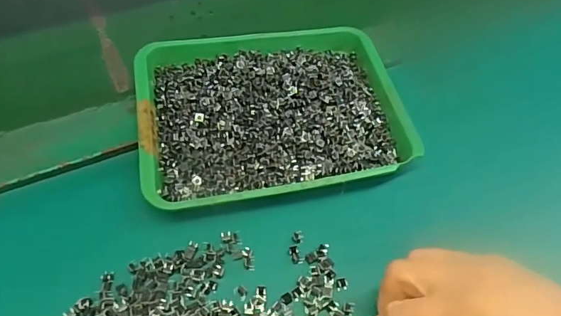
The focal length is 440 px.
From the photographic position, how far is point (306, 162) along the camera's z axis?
0.336 metres

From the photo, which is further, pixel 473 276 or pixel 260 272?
pixel 260 272

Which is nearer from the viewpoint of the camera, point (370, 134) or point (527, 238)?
point (370, 134)

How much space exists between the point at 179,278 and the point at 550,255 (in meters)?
0.769

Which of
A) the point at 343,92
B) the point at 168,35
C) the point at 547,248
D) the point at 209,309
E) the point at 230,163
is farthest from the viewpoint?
the point at 547,248

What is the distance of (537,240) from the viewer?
831 millimetres

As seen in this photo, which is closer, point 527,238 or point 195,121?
point 195,121

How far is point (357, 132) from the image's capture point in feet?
1.175

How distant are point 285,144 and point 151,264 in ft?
0.427

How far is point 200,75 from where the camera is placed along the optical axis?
373 mm

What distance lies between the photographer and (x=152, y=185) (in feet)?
1.026

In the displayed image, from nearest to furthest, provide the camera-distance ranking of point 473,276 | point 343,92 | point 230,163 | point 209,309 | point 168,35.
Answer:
point 473,276 → point 209,309 → point 230,163 → point 343,92 → point 168,35

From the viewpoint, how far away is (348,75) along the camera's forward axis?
1.268ft

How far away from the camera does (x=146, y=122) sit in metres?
0.342

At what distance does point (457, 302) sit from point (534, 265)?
73.1 centimetres

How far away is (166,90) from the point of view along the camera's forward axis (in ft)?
1.219

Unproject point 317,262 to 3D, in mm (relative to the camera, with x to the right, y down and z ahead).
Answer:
(25, 72, 300)

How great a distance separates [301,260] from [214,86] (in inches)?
6.34

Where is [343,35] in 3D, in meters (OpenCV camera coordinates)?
(0.061, -0.118, 0.421)

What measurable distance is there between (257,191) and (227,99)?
0.297 ft

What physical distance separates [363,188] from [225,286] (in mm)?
126

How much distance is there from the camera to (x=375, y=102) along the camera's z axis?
38.1 centimetres

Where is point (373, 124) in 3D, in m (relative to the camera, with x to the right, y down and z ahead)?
(0.078, -0.028, 0.365)
